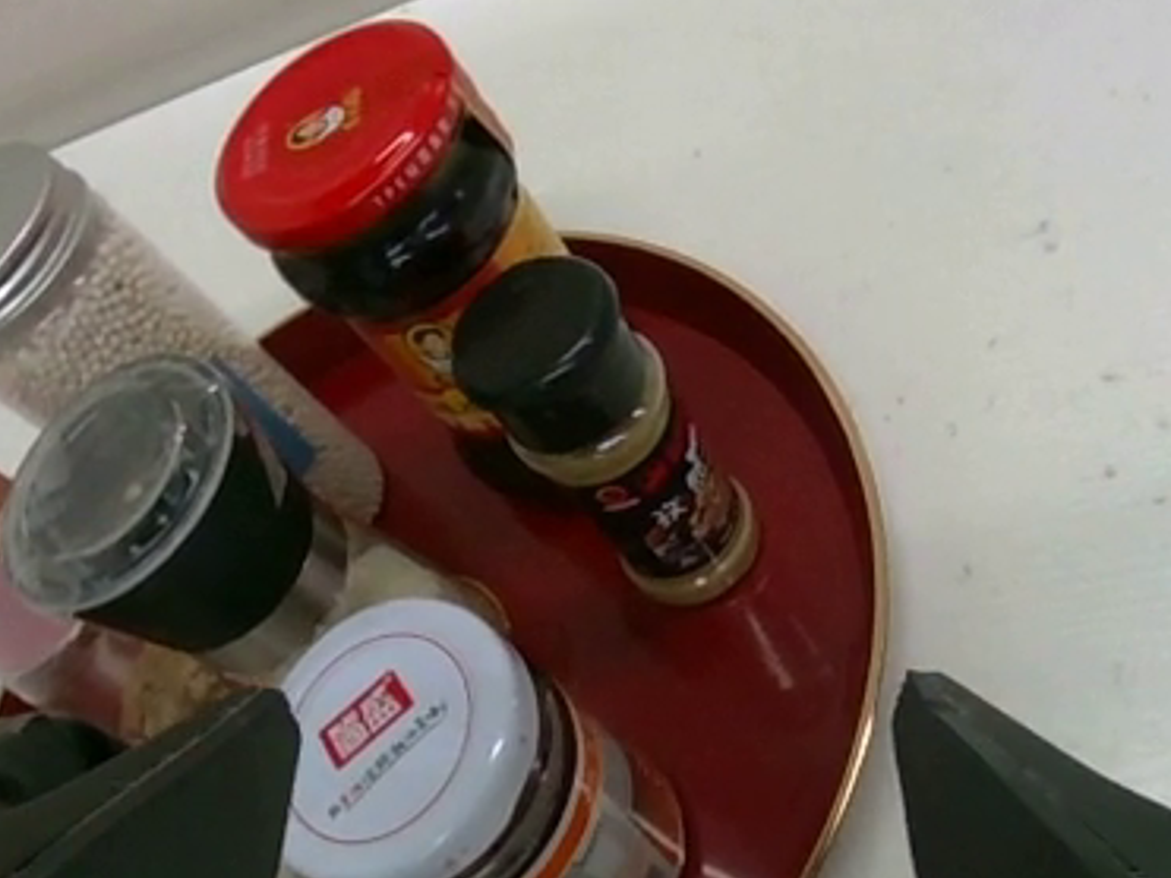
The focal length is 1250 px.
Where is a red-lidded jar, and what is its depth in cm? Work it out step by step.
Position in the image: (364, 172)
Edges: (336, 312), (506, 142)
Size in the image = sqrt((506 - 336)**2 + (312 - 142)**2) = 240 px
Physical size ~ 5.7 cm
Distance from the camera = focal length * physical size / size in the image = 1250 * 5.7 / 240 = 29.7 cm
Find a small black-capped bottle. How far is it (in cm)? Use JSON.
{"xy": [547, 355], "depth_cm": 26.6}
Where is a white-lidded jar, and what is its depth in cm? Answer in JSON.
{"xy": [456, 787], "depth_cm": 23.6}
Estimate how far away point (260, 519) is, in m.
0.267
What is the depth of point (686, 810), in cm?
31.9
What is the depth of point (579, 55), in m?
0.496
